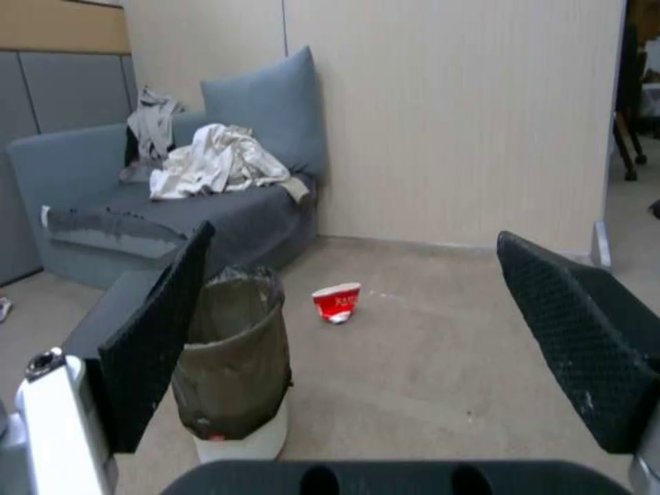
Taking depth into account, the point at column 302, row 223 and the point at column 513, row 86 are 3 ft apart.
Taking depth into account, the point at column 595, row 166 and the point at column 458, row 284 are 2 ft apart.
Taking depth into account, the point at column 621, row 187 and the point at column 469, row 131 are 4 ft apart.
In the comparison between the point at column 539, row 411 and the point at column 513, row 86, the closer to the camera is the point at column 539, row 411.
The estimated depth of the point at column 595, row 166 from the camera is 4 ft.
